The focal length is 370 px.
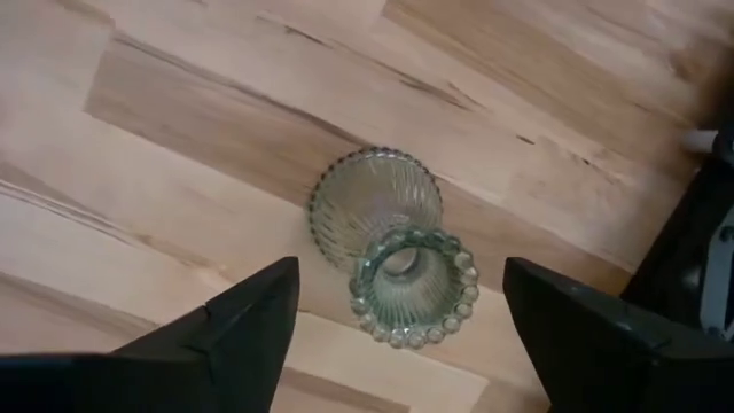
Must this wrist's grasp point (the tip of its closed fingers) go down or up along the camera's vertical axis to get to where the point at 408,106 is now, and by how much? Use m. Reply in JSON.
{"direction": "up", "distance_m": 0.070}

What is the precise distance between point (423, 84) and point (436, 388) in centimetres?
17.6

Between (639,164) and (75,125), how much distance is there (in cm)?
29.1

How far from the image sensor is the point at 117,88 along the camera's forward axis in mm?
171

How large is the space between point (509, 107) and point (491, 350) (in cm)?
14.1

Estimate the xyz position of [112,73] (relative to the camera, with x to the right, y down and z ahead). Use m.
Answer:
(-0.120, -0.062, 0.169)

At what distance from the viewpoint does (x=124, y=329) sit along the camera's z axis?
197 millimetres

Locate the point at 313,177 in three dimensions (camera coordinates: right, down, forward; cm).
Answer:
(-3.0, -1.6, 18.9)

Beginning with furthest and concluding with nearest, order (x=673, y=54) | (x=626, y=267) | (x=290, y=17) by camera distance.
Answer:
1. (x=626, y=267)
2. (x=673, y=54)
3. (x=290, y=17)

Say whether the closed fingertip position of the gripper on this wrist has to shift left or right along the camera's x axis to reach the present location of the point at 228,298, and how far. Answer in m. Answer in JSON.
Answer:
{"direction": "left", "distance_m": 0.040}

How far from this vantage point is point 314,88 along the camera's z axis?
0.18 m

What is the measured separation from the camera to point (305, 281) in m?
0.20

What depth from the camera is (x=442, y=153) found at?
193mm

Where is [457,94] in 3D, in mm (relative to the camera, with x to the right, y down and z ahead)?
(42, -57, 188)

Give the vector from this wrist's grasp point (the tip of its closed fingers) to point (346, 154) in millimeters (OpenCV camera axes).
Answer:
(-24, -46, 79)

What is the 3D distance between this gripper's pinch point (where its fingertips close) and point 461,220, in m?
0.10

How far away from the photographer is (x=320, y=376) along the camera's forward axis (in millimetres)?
215

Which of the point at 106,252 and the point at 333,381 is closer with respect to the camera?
the point at 106,252

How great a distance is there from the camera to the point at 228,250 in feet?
0.63

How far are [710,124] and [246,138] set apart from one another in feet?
0.82

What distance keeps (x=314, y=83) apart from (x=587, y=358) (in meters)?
0.16

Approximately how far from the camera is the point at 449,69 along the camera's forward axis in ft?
0.60

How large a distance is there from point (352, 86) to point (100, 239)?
0.486ft

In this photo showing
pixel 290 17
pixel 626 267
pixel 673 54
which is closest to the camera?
pixel 290 17

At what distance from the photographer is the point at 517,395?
9.10 inches

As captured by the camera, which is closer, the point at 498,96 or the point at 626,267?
the point at 498,96

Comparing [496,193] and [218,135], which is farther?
[496,193]
